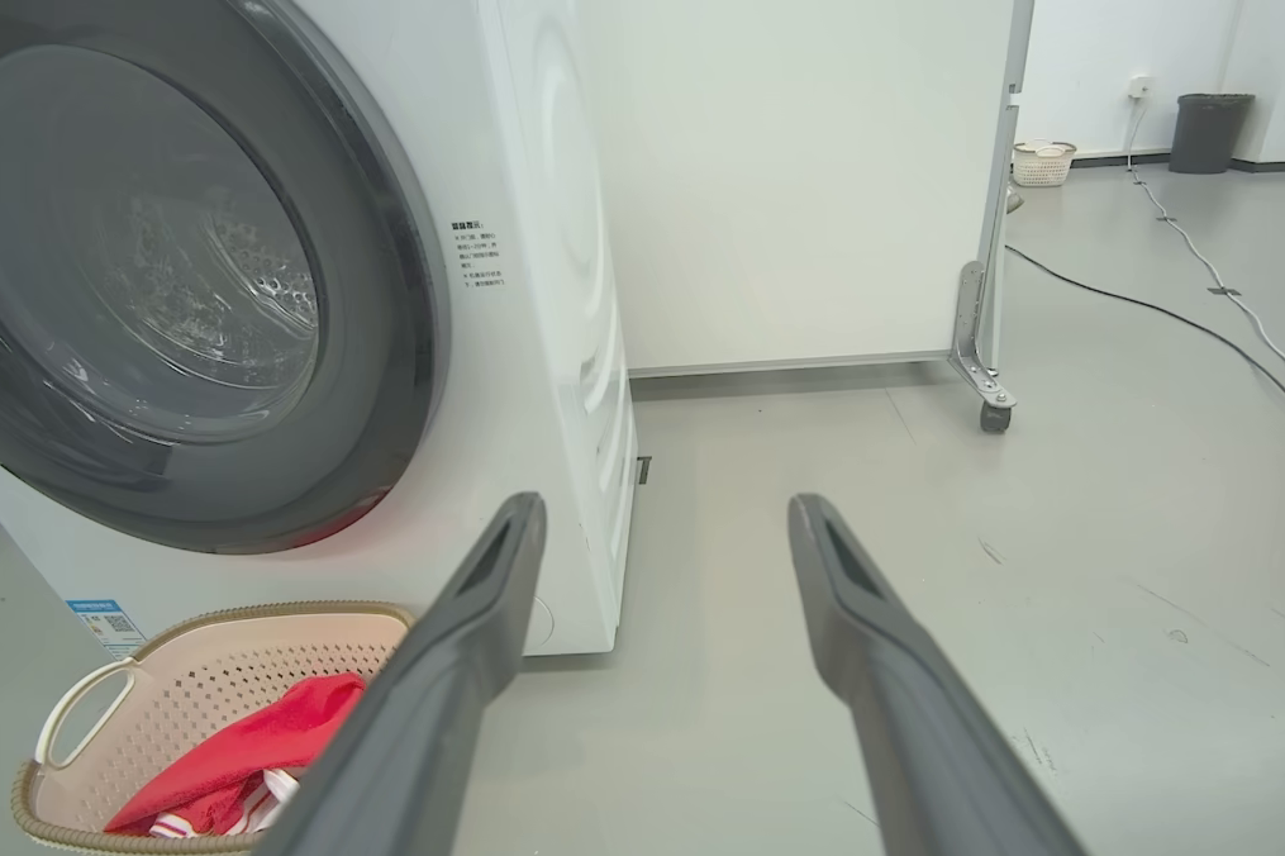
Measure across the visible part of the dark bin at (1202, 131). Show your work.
True span ≈ 20.8 cm
Edges: (1175, 127), (1237, 137)
Apparent span = √((1237 − 1175)² + (137 − 127)²) = 63 px
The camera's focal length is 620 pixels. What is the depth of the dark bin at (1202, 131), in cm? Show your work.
Distance from the camera = focal length × true span / apparent span = 620 × 20.8 / 63 = 204.7 cm
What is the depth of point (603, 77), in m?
0.838
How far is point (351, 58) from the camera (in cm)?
35.1
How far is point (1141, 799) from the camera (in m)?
0.449
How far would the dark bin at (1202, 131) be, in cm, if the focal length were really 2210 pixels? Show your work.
Distance from the camera = focal length × true span / apparent span = 2210 × 20.8 / 63 = 729.7 cm
